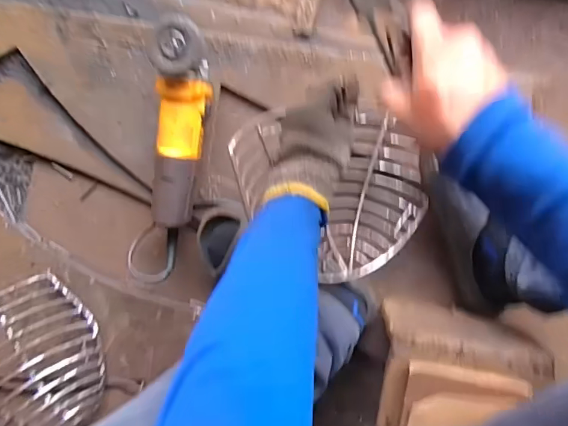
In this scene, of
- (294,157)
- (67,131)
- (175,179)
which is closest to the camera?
(294,157)

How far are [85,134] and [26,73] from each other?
0.121m

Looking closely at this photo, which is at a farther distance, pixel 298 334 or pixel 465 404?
pixel 465 404

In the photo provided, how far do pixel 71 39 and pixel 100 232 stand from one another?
0.944 ft

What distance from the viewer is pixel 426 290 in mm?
632

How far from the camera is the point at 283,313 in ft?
1.130

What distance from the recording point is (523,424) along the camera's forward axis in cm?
36.9

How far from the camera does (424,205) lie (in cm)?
58.7

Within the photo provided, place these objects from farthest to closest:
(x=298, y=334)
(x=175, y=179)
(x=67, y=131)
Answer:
(x=67, y=131) > (x=175, y=179) > (x=298, y=334)

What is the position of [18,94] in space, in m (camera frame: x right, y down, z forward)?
(-0.392, -0.178, 0.657)

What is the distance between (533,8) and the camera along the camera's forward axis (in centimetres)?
59.8

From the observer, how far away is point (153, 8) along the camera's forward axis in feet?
2.102

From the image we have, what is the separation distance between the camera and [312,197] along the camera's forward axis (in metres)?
0.436

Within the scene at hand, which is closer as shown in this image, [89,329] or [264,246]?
[264,246]

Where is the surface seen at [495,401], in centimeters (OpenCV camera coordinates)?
(23.5, 20.7, 47.4)

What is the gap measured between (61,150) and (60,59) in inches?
5.19

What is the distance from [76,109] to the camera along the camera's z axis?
653mm

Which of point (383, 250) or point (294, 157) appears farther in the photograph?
point (383, 250)

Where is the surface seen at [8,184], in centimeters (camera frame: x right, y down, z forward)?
(-41.8, -4.7, 68.8)

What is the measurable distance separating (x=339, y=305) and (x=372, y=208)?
15.3 cm

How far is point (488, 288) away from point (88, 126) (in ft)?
2.020

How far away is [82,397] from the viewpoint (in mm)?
664

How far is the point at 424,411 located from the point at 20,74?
71.3cm
